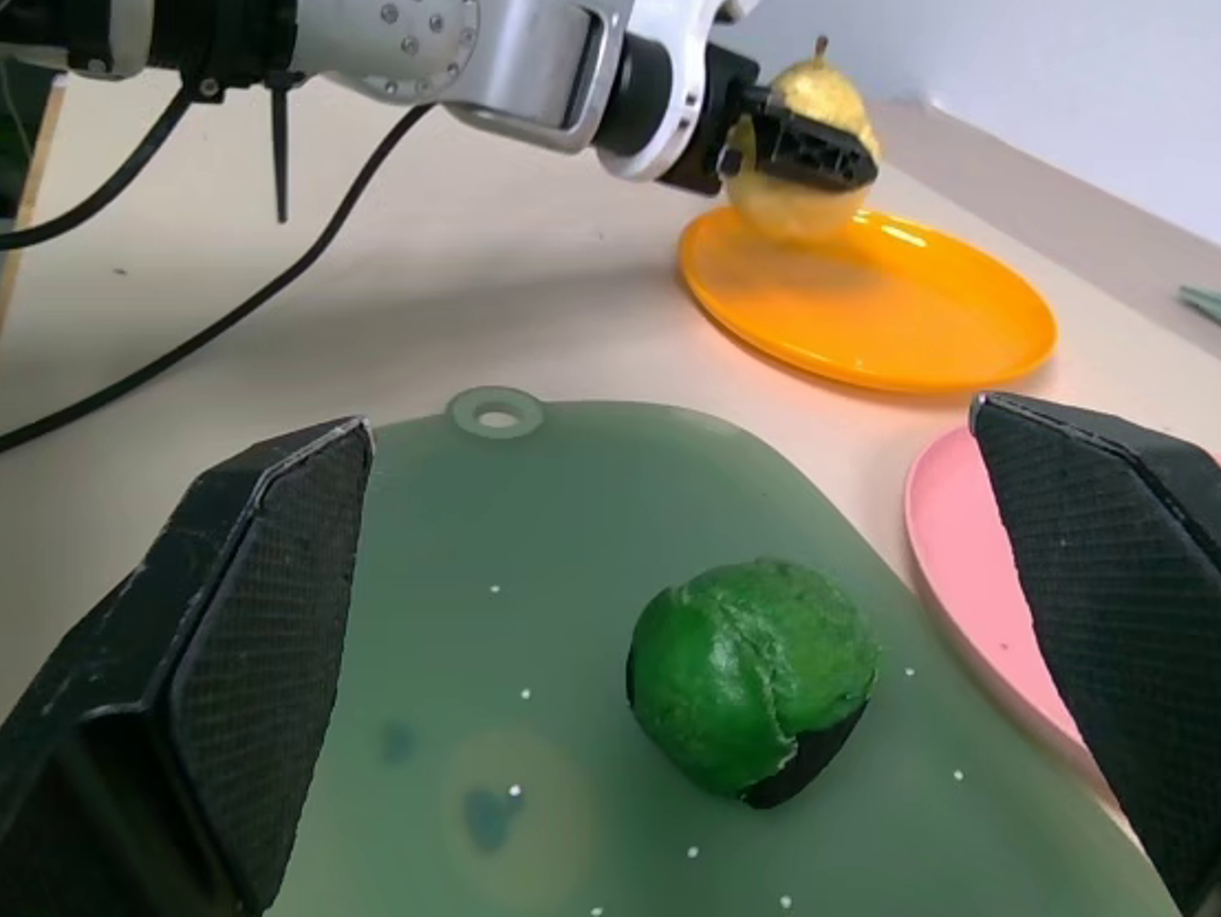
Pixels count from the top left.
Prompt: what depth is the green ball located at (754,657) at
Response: 0.198 metres.

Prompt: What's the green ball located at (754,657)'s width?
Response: 0.059 metres.

